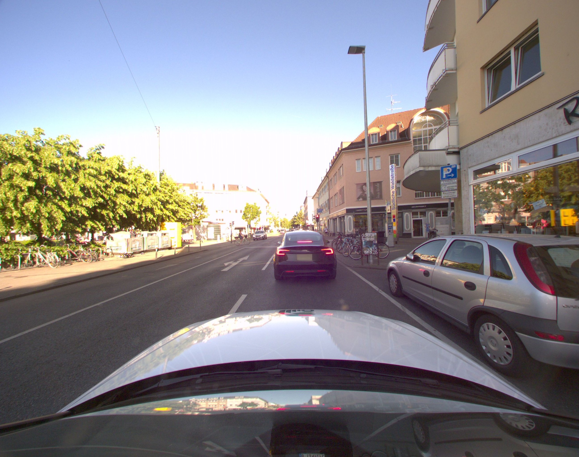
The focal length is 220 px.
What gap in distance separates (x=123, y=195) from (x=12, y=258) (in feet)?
20.9

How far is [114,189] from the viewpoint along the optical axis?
1416cm

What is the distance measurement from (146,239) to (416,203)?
26.4m

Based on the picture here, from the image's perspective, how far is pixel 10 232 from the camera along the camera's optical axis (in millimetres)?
10088

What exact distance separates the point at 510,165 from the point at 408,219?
63.4 ft

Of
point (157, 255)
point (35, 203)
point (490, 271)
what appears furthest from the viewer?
point (157, 255)

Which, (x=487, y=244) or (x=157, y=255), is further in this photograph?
(x=157, y=255)

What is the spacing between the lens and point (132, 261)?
12096mm

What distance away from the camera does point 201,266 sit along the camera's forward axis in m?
9.57

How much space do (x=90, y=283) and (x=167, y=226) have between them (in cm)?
1343

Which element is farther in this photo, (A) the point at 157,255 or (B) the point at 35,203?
(A) the point at 157,255

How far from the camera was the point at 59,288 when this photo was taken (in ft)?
22.3

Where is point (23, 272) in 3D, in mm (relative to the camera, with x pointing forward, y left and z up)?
(9228, 11490, -1907)

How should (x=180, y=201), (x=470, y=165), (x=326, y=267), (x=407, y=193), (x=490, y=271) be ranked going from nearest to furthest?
(x=490, y=271) < (x=326, y=267) < (x=470, y=165) < (x=180, y=201) < (x=407, y=193)

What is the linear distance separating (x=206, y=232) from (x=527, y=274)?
4538 cm

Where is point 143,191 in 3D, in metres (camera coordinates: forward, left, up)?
(16.35, 11.32, 2.65)

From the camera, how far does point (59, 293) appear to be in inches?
245

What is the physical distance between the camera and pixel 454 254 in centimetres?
312

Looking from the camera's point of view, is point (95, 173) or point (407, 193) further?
point (407, 193)

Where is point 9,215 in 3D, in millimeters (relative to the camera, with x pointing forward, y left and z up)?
(9577, 12572, 500)

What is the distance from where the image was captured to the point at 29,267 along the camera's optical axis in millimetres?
9988

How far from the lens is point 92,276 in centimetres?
837

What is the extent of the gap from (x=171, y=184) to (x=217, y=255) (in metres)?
10.4
